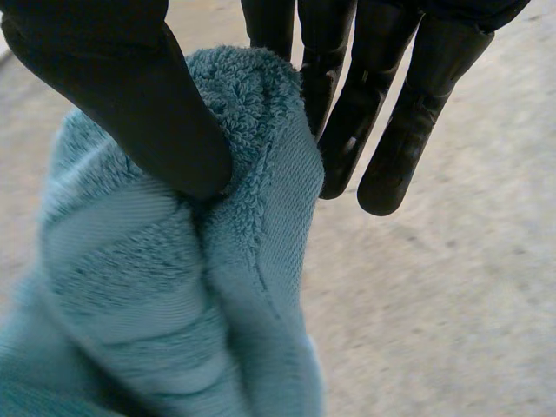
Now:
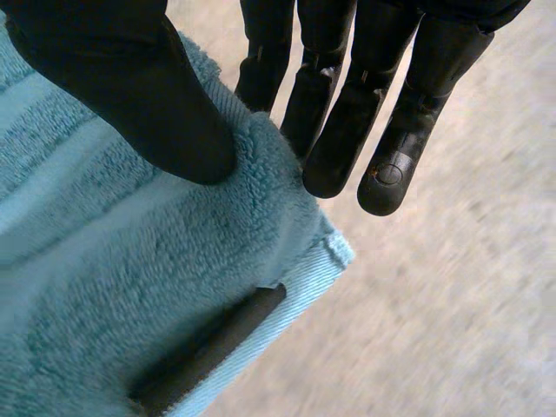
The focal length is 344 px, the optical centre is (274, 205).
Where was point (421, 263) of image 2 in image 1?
[537, 243]
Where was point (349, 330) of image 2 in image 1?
[482, 327]
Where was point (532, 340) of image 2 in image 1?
out of view
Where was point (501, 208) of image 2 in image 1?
out of view
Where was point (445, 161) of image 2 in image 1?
[529, 134]
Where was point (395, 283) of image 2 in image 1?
[516, 269]
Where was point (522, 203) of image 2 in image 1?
out of view
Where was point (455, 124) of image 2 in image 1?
[528, 95]
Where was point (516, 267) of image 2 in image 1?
out of view
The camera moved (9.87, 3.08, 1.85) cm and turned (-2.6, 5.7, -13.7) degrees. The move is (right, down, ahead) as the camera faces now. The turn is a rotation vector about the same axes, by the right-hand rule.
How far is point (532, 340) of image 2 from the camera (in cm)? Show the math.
Same point in image 1: out of view, so can't triangulate
Estimated depth ≈ 54.6 cm
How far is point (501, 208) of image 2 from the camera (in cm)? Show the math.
Same point in image 1: out of view, so can't triangulate
Estimated depth ≈ 58.1 cm
